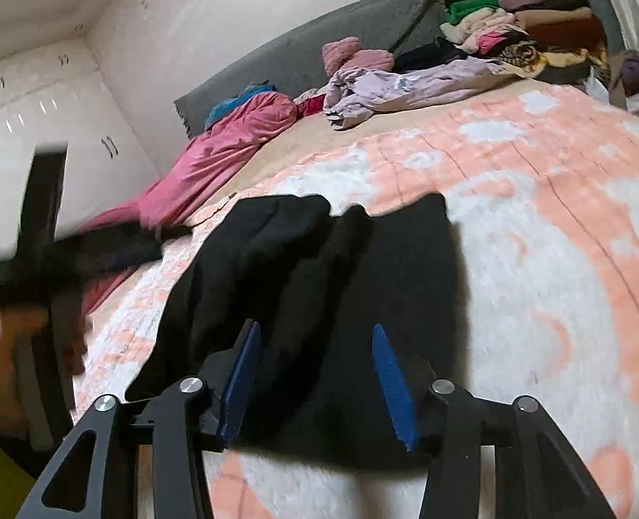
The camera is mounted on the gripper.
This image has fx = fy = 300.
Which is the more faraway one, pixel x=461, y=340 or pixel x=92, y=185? pixel x=92, y=185
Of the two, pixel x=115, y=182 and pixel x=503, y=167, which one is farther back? pixel x=115, y=182
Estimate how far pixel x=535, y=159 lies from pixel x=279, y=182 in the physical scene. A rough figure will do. 50 centimeters
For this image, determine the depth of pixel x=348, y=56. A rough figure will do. 143 centimeters
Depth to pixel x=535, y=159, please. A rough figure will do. 26 centimeters
